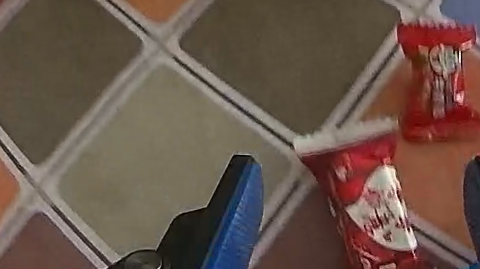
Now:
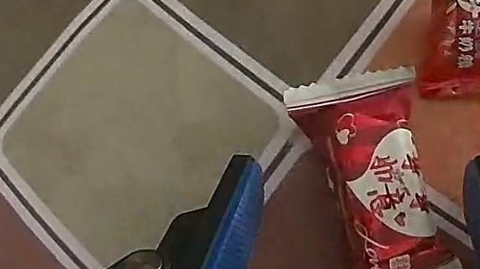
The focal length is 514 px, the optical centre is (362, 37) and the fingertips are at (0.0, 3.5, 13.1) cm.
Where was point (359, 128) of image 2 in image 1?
[354, 167]
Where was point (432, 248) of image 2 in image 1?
[413, 259]
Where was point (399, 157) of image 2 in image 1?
[385, 189]
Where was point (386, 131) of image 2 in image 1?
[376, 168]
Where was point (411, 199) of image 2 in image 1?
[395, 221]
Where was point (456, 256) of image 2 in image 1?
[434, 267]
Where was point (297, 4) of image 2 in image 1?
[302, 68]
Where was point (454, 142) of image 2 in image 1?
[431, 177]
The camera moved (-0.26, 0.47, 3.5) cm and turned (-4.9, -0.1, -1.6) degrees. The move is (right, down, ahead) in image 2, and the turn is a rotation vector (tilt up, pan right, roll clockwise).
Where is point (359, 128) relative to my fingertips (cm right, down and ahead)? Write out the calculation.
Match in image 1: (354, 167)
Lens distortion: small
Corrected for the turn = (354, 167) rotated by (4.9, 0.1, 1.6) degrees = (352, 121)
Shift in x = 352 - 359 = -7 px, too small to triangulate
Depth by eye ≈ 12.1 cm
Right of the camera = (x - centre x) · depth / focal length = (359 - 362) · 12.1 / 514 = -0.1 cm
Down from the camera = (y - centre y) · depth / focal length = (128 - 37) · 12.1 / 514 = 2.1 cm
Offset = (right, down, depth) - fingertips = (-0.1, 2.1, 12.1) - (0.0, 3.5, 13.1) = (-0.1, -1.4, -1.0) cm
Between the fingers? maybe
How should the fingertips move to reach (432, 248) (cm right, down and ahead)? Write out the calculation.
Match in image 1: (413, 259)
Lens distortion: too large to triangulate
Depth by eye ≈ 11.3 cm
Right of the camera ≈ 1.6 cm
Down from the camera ≈ 5.0 cm
Offset = (right, down, depth) - fingertips = (1.6, 5.0, 11.3) - (0.0, 3.5, 13.1) = (1.6, 1.5, -1.8) cm
Between the fingers? yes
